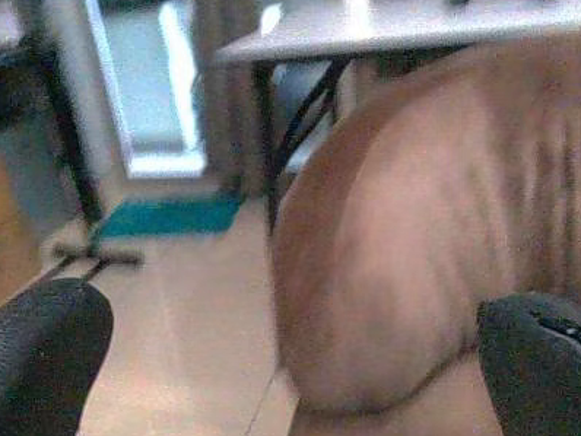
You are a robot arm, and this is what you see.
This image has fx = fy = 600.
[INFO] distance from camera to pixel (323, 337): 61.7 cm
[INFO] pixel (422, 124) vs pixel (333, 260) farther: Pixel (422, 124)
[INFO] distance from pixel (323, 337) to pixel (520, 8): 69.7 cm
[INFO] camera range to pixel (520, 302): 8.9 cm
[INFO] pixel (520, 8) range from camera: 101.2 cm
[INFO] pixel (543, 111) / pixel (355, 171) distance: 24.7 cm
